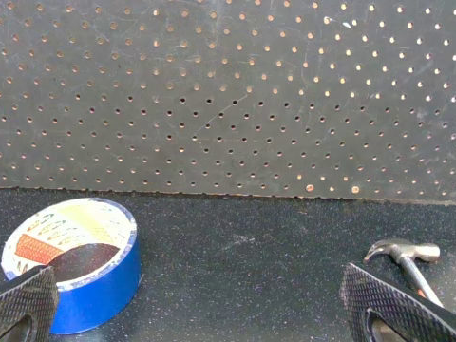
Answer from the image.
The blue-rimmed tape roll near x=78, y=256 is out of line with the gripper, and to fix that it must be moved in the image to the right.
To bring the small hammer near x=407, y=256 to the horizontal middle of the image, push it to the left.
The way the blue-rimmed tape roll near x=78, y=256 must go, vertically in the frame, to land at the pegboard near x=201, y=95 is up.
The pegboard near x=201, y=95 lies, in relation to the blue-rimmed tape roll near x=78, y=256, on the right side of it in the image.
